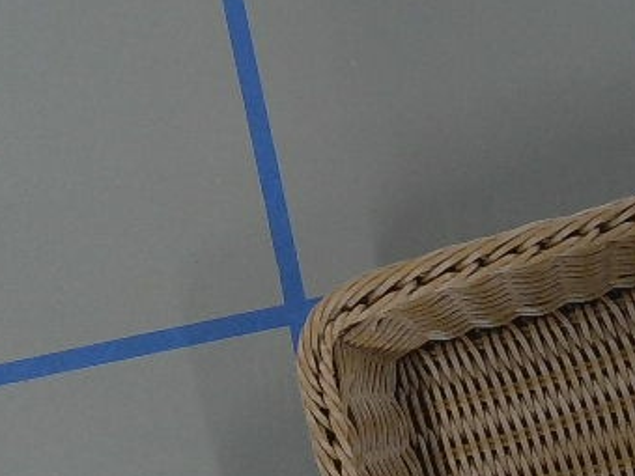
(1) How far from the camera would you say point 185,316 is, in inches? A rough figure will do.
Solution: 16 in
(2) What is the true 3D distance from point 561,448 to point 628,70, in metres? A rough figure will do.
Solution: 0.18 m
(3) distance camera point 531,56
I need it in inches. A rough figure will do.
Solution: 16 in
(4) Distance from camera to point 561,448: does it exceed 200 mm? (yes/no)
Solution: Yes
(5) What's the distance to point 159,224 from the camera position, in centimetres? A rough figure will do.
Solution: 41 cm
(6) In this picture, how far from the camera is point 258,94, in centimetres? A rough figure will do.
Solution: 42 cm
